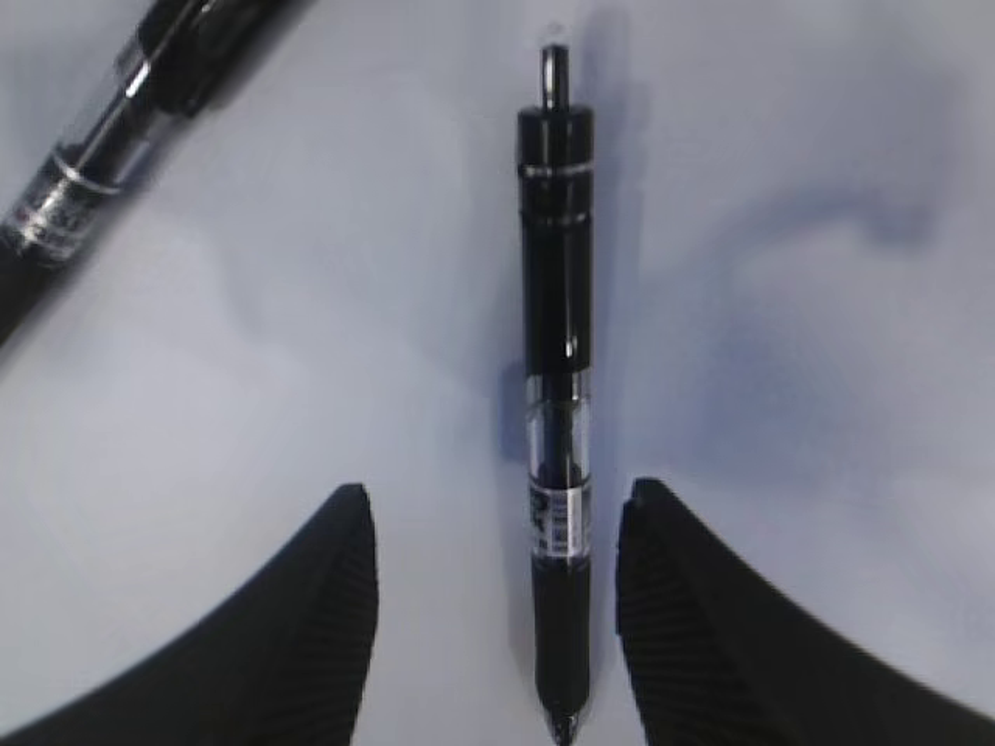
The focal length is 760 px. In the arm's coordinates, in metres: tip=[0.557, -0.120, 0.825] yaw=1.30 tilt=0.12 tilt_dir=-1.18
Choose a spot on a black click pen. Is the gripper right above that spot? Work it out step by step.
Black click pen: at (184, 47)
Going straight down, the gripper lands at: (504, 409)
Offset right in the picture ≈ -0.050 m
Offset up in the picture ≈ 0.063 m
Picture right, in the arm's axes = (cos(yaw), sin(yaw)) = (cos(1.30), sin(1.30)) = (0.267, 0.964)
Picture up, in the arm's axes = (-sin(yaw), cos(yaw)) = (-0.964, 0.267)
Move = offset right × picture right + offset up × picture up = -0.050 × (0.267, 0.964) + 0.063 × (-0.964, 0.267) = (-0.074, -0.031) m
Goal = tip + move = (0.557, -0.120) + (-0.074, -0.031) = (0.483, -0.151) m
Distance to move = √((-0.074)² + (-0.031)²) = 0.080 m
Lined up (within 0.02 m)? 0.080 ≥ 0.02, so no
